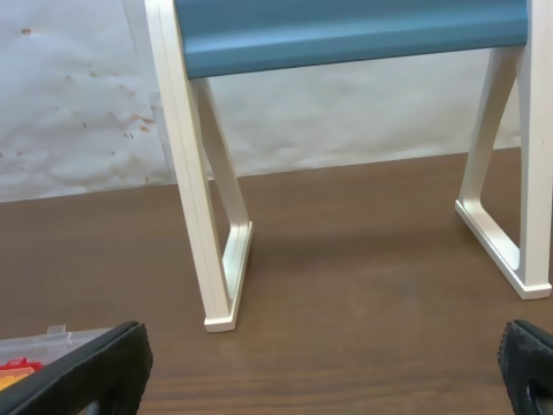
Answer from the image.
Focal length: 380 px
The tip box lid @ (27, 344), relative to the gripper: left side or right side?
left
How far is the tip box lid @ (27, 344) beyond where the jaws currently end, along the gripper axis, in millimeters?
approx. 165 mm
